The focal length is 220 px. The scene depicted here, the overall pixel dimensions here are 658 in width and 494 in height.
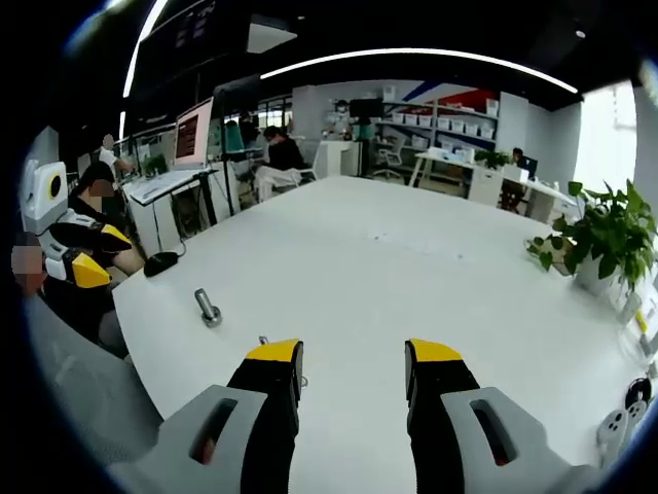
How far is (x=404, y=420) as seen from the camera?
185 millimetres

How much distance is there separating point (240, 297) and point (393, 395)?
0.302 metres

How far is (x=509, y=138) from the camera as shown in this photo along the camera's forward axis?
11.418ft

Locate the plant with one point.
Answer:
(602,231)

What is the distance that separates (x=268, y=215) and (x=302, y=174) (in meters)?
1.828

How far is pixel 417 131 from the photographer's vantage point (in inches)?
183.57

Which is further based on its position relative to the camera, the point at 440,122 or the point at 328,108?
the point at 328,108

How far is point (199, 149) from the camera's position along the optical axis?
562mm

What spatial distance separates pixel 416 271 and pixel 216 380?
1.363 feet

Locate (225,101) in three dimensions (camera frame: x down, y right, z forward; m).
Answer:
(-1.348, -1.126, 1.459)

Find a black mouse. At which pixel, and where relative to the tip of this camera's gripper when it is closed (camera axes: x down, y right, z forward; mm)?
(161, 266), offset (-4, -476, 271)

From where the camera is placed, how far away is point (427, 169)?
435.5 centimetres

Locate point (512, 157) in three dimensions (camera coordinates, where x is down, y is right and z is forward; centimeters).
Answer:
(-140.6, 265.8, 250.7)

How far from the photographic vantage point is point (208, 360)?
0.236 meters

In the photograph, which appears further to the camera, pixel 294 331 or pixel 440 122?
pixel 440 122

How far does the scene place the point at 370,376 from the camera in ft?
0.796

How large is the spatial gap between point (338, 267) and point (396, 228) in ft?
0.799

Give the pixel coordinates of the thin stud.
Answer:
[262, 340]

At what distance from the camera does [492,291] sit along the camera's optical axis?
37.3 centimetres

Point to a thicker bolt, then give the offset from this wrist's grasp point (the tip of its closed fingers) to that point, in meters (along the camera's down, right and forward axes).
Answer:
(209, 307), offset (0.041, -0.226, 0.153)
